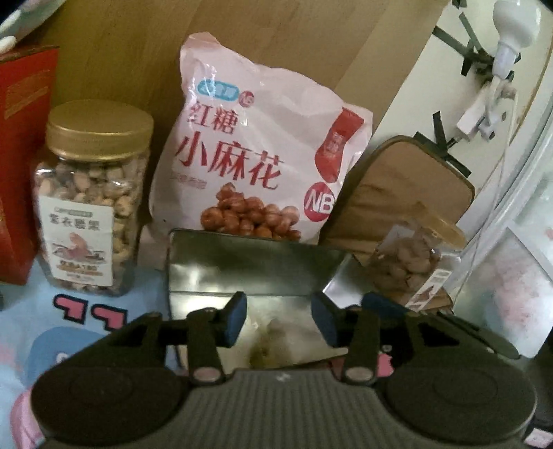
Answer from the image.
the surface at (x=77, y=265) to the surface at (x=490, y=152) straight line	73.7 centimetres
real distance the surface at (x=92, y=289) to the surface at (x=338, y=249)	26.3 centimetres
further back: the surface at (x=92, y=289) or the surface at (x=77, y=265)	The surface at (x=92, y=289)
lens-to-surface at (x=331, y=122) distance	25.9 centimetres
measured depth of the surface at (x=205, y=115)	19.2 centimetres
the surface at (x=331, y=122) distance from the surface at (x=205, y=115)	13.9 centimetres
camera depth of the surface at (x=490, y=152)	42.9 centimetres
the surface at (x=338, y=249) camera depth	28.9 centimetres
